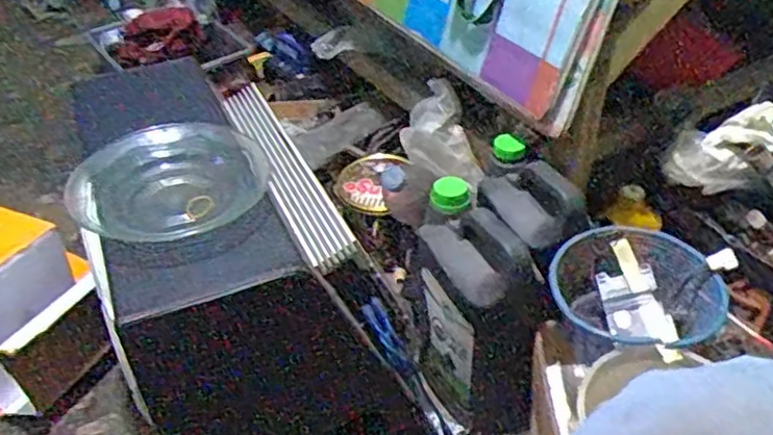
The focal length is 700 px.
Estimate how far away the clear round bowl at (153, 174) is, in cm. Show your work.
Edge pixels: (66, 207), (265, 157)
True span ≈ 24.5 cm
Span in the image = sqrt((265 - 66)^2 + (207 - 157)^2) = 205 px
Depth = focal length * true span / span in the image = 700 * 24.5 / 205 = 83.7 cm
